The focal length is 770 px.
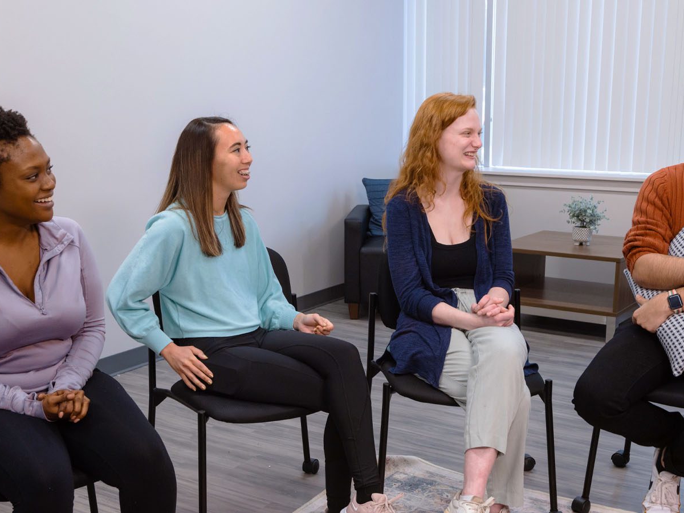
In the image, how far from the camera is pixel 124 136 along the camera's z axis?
3695mm

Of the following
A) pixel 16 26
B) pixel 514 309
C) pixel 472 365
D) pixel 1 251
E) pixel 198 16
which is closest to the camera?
pixel 1 251

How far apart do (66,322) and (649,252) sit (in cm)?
166

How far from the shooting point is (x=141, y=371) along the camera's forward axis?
3.85m

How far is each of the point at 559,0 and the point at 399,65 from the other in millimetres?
1224

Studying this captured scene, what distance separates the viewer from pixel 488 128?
18.4 ft

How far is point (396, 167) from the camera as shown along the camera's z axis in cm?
585

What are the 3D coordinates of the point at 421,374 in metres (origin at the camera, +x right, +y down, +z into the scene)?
(0.23, 0.34, 2.23)

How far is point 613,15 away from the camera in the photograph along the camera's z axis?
499cm

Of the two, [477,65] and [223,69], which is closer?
[223,69]

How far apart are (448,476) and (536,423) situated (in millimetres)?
655

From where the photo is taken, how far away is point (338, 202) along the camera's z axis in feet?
17.3

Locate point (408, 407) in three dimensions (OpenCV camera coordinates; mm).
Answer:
(288, 656, 3324)

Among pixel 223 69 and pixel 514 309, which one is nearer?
pixel 514 309

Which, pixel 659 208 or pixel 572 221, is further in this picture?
pixel 572 221

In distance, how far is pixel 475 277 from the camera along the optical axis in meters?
2.43

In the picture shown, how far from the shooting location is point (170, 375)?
3765mm

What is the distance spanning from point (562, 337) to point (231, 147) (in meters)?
2.86

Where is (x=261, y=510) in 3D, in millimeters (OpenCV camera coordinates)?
(-254, 800, 2431)

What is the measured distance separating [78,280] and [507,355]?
1136mm

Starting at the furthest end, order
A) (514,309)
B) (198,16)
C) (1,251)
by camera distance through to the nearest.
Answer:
(198,16), (514,309), (1,251)

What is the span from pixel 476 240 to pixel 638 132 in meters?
3.13

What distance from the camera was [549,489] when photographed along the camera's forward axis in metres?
2.47
